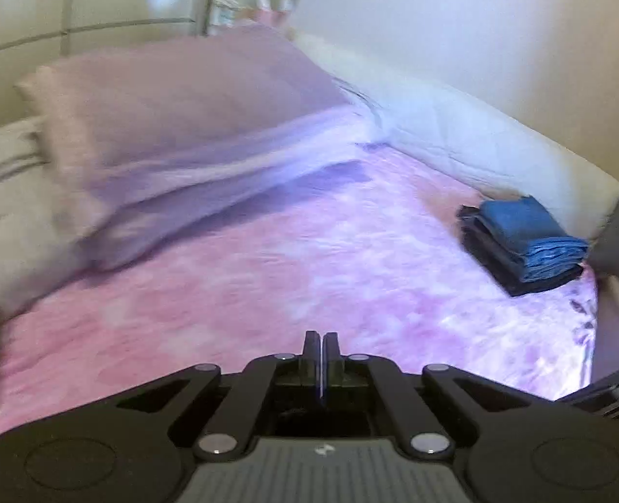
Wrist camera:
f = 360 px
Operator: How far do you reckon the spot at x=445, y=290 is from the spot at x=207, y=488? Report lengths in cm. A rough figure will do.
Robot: About 74 centimeters
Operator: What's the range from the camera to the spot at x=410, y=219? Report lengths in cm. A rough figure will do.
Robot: About 91 centimeters
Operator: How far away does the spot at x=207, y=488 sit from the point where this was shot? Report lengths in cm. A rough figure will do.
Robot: About 5 centimeters
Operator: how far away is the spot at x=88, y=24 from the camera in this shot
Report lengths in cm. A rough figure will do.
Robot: About 144 centimeters
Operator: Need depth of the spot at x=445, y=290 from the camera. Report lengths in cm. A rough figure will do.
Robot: About 72 centimeters
